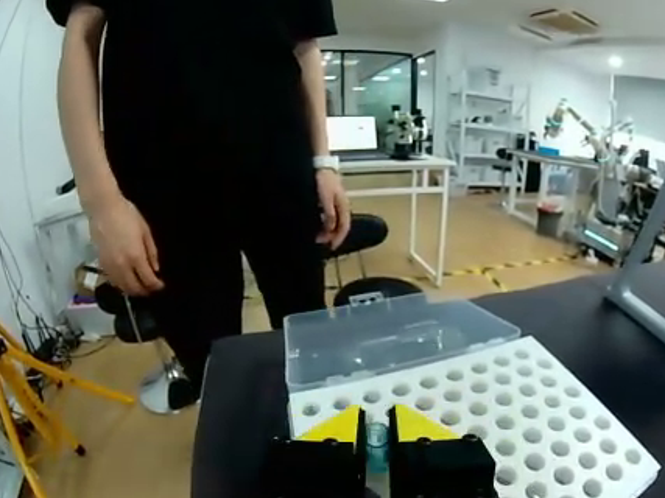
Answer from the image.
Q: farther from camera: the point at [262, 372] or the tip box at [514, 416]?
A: the point at [262, 372]
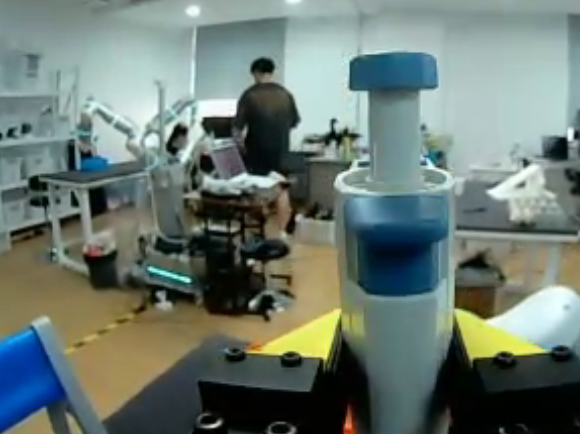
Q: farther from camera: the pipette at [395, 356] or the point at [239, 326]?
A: the point at [239, 326]
